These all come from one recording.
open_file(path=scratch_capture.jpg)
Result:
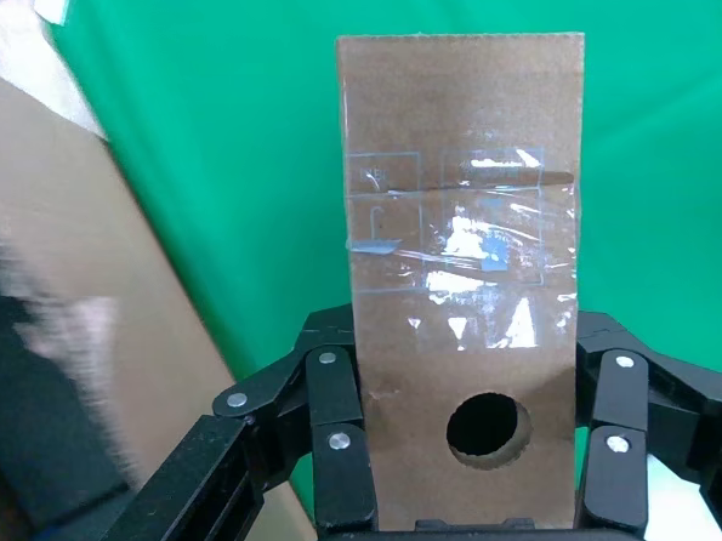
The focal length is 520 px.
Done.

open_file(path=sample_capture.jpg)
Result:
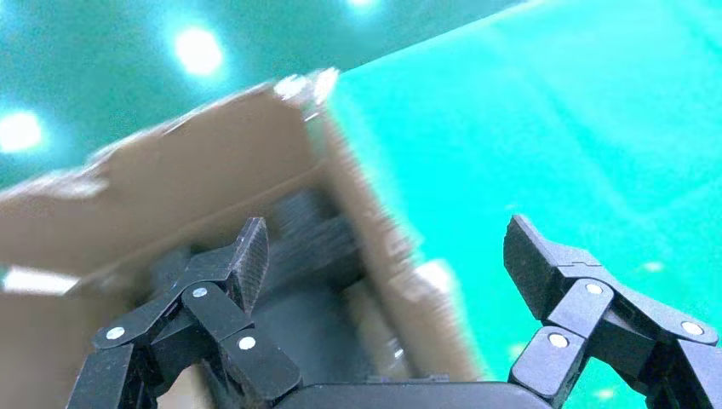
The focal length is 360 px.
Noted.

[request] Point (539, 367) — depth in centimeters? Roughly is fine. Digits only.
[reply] 8
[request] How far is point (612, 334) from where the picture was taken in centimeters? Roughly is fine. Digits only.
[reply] 10
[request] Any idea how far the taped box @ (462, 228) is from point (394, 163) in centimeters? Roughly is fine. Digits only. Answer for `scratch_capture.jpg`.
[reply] 2
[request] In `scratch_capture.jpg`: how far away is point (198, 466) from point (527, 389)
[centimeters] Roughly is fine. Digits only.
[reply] 7
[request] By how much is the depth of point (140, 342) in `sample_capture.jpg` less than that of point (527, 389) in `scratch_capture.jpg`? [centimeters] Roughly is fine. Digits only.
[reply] 3
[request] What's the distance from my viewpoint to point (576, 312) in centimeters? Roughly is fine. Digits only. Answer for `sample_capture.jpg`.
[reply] 10
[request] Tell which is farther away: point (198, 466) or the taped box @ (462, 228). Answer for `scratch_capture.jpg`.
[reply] taped box @ (462, 228)
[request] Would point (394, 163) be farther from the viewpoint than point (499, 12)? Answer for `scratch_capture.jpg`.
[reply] No.
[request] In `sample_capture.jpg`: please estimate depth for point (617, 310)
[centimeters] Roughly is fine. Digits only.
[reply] 10
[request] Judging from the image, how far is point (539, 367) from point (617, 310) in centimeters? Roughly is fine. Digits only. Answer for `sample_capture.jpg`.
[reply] 4
